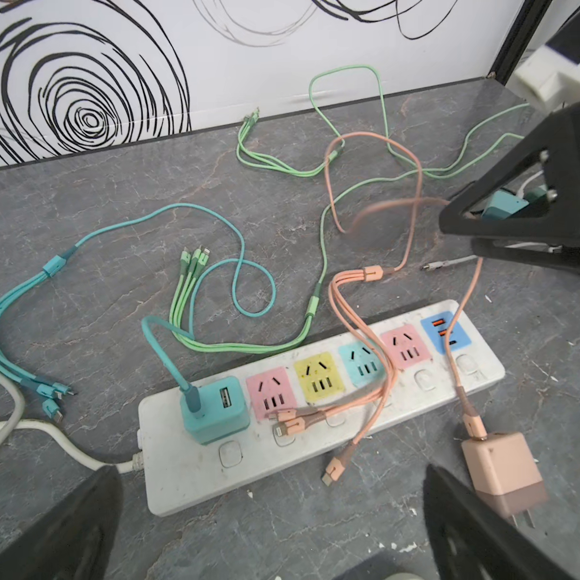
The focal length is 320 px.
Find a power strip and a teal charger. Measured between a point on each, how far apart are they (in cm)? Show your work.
Power strip: pixel (190, 472), depth ≈ 23.0 cm
Teal charger: pixel (222, 417), depth ≈ 20.6 cm
Difference in the image plane ≈ 5.2 cm
Depth difference = 23.0 − 20.6 = 2.4 cm
Total distance = √(difference in the image plane² + depth difference²) = √(5.2² + 2.4²) = 5.7 cm
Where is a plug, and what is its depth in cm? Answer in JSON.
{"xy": [509, 486], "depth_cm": 23.2}
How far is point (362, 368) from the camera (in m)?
0.275
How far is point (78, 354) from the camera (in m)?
0.308
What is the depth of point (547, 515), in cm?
24.8
